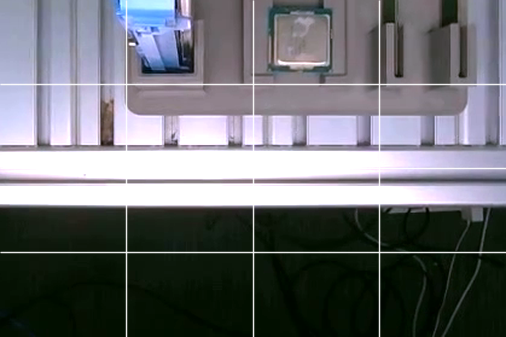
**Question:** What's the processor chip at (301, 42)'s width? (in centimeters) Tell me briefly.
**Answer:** It's about 3.6 cm across.

